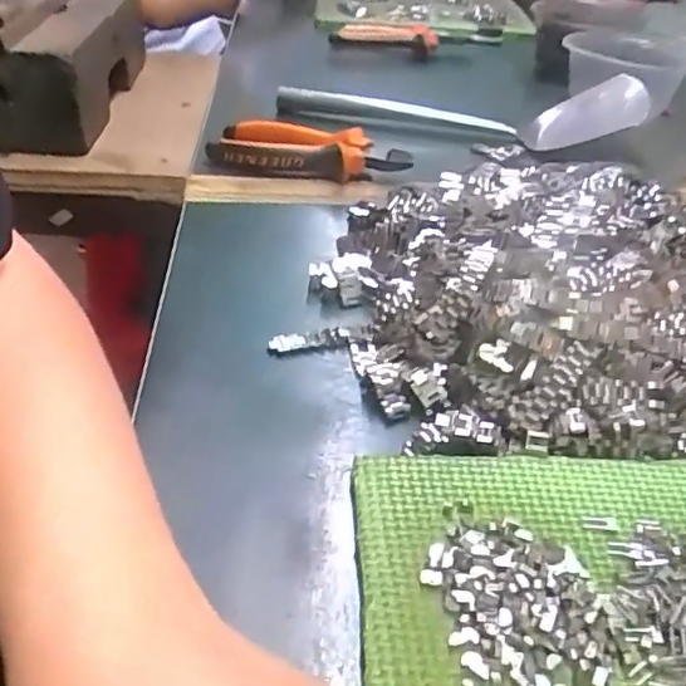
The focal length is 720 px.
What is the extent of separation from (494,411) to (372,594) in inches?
4.44

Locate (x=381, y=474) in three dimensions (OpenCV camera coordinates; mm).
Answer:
(16, 55, 301)

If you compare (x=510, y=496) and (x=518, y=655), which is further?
(x=510, y=496)

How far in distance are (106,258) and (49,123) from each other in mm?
115

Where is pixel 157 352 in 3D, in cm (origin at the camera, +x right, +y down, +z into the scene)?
(-9.8, 0.5, 38.0)

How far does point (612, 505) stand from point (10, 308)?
0.812ft

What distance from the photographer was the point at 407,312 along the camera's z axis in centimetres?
36.8

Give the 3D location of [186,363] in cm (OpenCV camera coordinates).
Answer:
(-8.1, 1.1, 37.2)

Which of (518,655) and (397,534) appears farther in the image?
(397,534)

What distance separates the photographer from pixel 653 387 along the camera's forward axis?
0.342m

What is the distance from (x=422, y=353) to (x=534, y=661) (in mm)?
150

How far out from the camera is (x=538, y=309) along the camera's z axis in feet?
1.127

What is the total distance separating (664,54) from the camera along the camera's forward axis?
71.2cm

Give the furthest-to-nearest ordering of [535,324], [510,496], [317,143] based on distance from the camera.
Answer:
[317,143] → [535,324] → [510,496]

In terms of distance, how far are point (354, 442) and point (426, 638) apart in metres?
0.104

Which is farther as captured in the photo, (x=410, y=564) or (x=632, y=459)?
(x=632, y=459)

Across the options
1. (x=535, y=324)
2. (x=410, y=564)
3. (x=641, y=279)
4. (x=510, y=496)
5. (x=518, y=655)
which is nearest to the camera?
(x=518, y=655)

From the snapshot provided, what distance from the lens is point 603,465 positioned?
31.5cm

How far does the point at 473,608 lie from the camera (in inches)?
9.87

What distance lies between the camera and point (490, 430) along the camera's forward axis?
324 millimetres

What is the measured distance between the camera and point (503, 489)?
30.0 cm

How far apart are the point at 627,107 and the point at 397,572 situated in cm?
54.4

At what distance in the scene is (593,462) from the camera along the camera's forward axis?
12.45 inches
